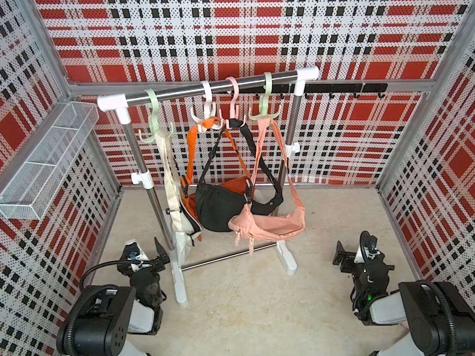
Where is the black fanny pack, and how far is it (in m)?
(216, 207), 0.834 m
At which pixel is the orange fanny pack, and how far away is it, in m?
(190, 198), 0.829 m
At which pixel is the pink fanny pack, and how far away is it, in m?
(251, 224), 0.801 m
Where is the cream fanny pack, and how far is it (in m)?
(182, 225), 0.741 m
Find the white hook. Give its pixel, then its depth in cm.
(209, 109), 64.7 cm
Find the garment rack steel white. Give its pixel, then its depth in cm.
(143, 179), 70.3 cm
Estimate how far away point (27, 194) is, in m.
0.70
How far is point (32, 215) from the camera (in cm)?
64.4
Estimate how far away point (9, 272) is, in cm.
69.9
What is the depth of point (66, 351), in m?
0.45
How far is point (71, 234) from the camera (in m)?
0.96
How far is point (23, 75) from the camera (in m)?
0.75
